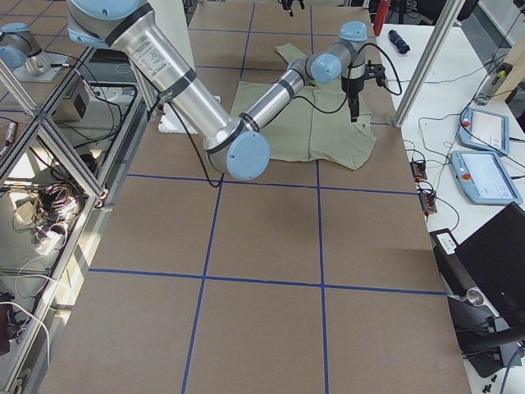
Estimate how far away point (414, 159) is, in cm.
143.4
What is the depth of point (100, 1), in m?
0.510
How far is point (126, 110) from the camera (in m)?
2.548
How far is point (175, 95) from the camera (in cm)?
63.3
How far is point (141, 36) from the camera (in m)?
0.574
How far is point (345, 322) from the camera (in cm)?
93.9
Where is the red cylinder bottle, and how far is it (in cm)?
(381, 12), 199.2 cm
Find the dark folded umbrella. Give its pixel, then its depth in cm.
(403, 48), 196.9 cm
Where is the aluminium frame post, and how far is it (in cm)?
(432, 57), 113.6 cm
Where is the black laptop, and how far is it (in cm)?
(484, 276), 92.2 cm
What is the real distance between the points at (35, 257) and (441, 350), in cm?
210.4
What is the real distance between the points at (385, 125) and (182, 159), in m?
0.961
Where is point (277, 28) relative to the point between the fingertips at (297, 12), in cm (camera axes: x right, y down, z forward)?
-9.2, -8.5, 31.4
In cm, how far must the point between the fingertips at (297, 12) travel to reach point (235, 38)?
43.2
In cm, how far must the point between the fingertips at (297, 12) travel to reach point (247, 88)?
51.4
